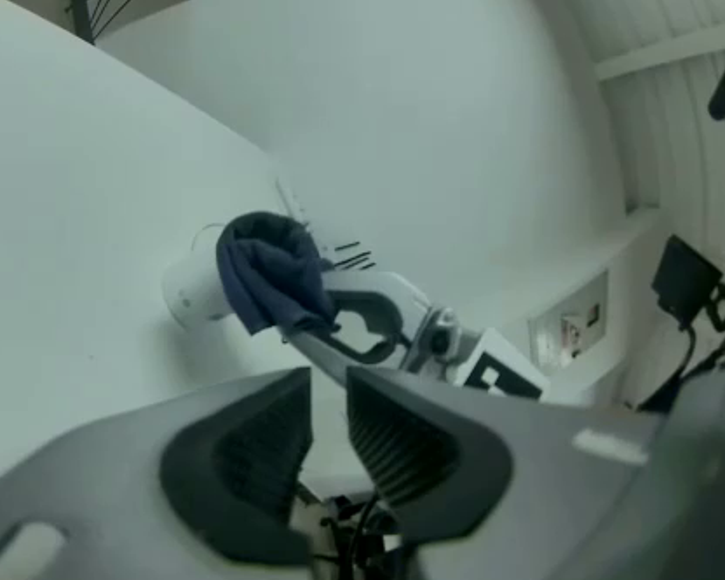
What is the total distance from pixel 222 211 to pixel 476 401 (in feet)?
1.432

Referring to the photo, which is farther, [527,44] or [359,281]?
[527,44]

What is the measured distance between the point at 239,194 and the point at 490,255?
114.9 centimetres

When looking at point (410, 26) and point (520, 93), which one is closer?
point (410, 26)

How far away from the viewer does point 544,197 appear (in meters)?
1.163

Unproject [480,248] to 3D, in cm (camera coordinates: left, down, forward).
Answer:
(-56.0, -18.3, 121.3)

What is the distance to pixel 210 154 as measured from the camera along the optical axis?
39.3 centimetres

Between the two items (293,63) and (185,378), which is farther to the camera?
(293,63)

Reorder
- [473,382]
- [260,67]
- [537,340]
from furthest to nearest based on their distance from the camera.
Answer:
1. [537,340]
2. [260,67]
3. [473,382]

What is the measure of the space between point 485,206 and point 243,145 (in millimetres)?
1056

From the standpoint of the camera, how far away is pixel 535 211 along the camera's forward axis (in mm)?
1181

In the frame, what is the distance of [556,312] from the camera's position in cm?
121.3

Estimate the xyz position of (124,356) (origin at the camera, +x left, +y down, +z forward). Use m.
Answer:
(0.170, 0.058, 0.147)

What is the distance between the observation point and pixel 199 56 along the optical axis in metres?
0.732

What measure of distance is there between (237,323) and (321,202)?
33.77 inches

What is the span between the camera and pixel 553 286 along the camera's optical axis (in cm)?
121.4

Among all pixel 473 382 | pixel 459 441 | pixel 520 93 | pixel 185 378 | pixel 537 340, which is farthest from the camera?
pixel 537 340

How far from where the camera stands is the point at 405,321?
18.8 cm

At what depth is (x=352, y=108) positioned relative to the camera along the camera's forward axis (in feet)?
3.077

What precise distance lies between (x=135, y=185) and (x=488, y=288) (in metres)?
1.394

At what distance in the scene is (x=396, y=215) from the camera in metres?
1.125

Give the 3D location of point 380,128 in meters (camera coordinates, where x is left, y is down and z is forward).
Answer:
(-0.097, -0.677, 0.981)

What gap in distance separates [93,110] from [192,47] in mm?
1176
